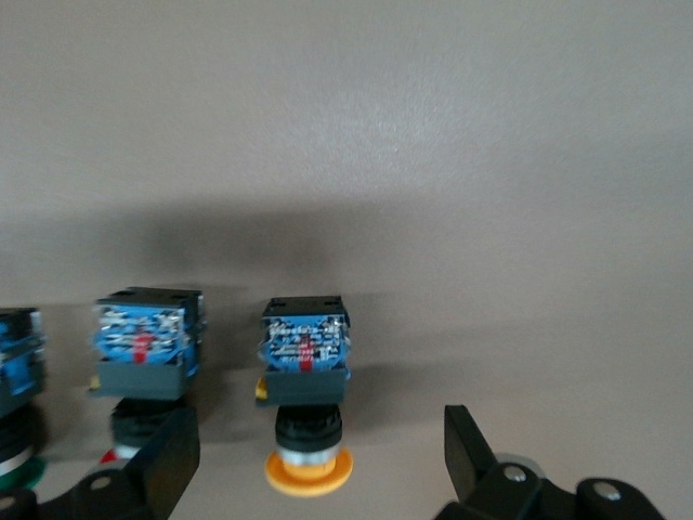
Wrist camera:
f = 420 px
In this picture, how far from the camera is pixel column 399, row 203? Use centimeters. Number only.
18.8
what is distance between pixel column 399, row 203 and pixel column 449, row 337
Use centimeters. Number only.
6.9
Say whether pixel column 339, row 459 is located less than 40 cm from the camera that shot this. Answer yes or no.
yes
Depth reading at pixel column 131, row 41? Use centimeters. Number only.
16.8
what depth is pixel column 628, row 397 at
Use centimeters. Number only.
21.3
please estimate depth for pixel column 449, row 337
Use centimeters. Number only.
20.2
For this image, is pixel column 273, row 353 less than 8 cm away from the camera? Answer yes or no.
no
